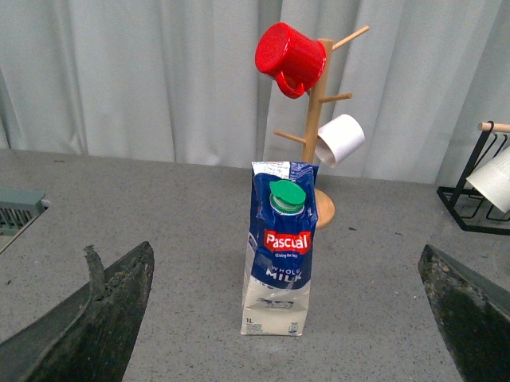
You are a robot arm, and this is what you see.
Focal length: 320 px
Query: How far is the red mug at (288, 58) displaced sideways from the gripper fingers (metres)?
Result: right by 0.033
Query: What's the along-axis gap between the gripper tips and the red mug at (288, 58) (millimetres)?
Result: 347
